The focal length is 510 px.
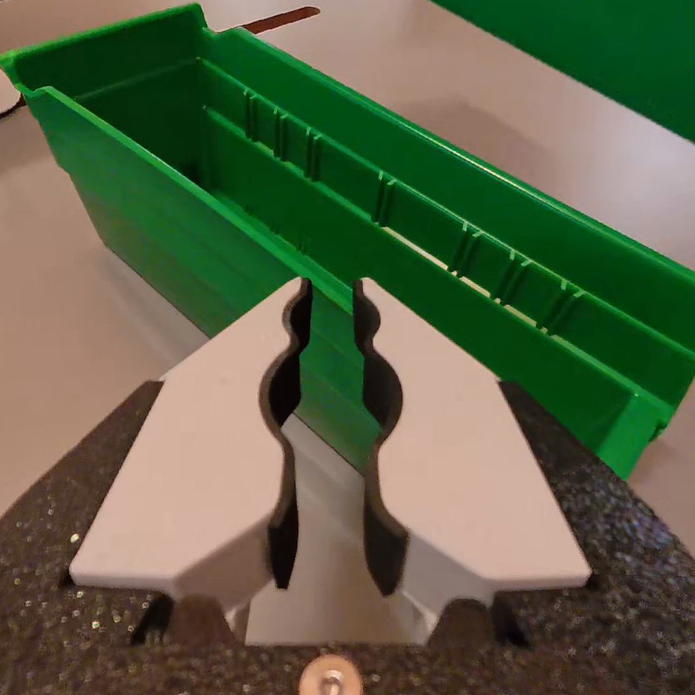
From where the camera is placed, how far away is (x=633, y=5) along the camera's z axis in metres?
0.177

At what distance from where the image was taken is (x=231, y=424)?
86mm

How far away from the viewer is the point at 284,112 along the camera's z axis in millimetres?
254

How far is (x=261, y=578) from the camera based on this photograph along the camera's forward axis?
0.237 feet

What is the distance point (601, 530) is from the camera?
7.1cm

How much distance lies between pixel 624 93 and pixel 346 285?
148 mm

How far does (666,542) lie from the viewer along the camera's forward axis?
70mm

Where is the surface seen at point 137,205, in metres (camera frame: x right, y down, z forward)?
(-0.090, -0.060, 0.211)

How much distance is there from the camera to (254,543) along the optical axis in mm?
69

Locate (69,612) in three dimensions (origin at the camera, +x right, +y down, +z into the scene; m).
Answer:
(-0.033, 0.031, 0.060)

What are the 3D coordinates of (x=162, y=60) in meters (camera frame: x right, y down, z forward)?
(-0.098, -0.150, 0.261)

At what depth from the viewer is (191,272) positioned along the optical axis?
0.215 m

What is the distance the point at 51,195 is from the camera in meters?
0.311
